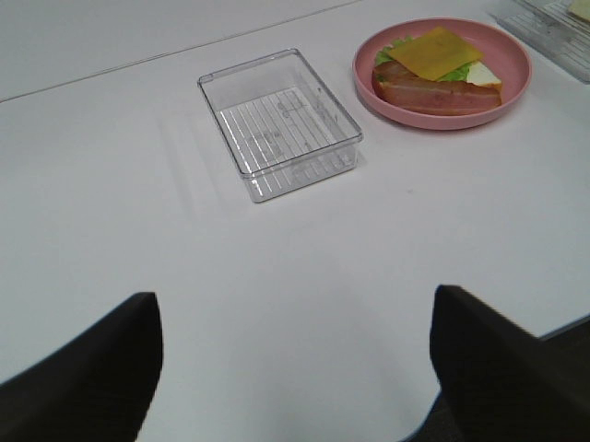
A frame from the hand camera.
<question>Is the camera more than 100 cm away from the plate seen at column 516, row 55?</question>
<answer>No</answer>
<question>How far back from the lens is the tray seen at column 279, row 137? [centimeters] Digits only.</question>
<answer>54.2</answer>
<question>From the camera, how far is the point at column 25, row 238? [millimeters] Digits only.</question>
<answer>474</answer>
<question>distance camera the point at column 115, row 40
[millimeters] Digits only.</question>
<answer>726</answer>
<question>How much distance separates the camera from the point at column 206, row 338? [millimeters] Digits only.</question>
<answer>383</answer>
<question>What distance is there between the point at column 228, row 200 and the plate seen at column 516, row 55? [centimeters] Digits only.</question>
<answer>39.2</answer>
